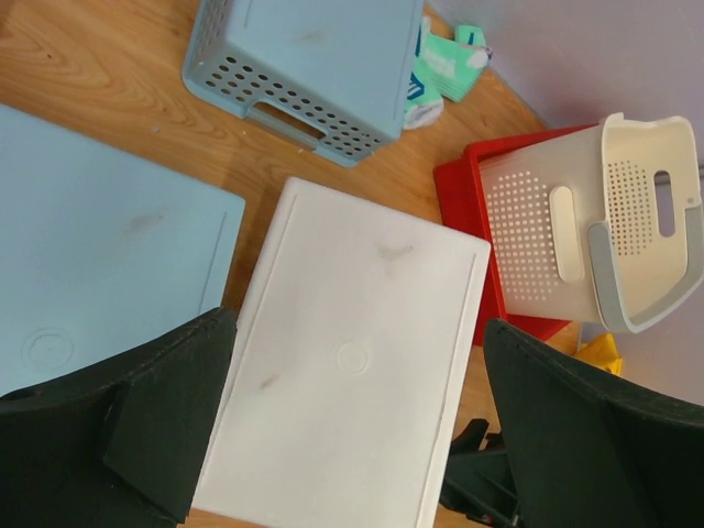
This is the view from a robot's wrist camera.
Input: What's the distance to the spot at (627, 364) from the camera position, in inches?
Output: ~33.3 inches
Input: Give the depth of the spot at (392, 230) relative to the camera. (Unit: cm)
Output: ~35.1 centimeters
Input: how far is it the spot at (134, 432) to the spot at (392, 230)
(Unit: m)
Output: ~0.283 meters
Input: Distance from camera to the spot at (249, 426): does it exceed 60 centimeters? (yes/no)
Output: no
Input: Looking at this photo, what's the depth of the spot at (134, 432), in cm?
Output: ~8.4 centimeters
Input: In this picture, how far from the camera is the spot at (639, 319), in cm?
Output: ~54.1 centimeters
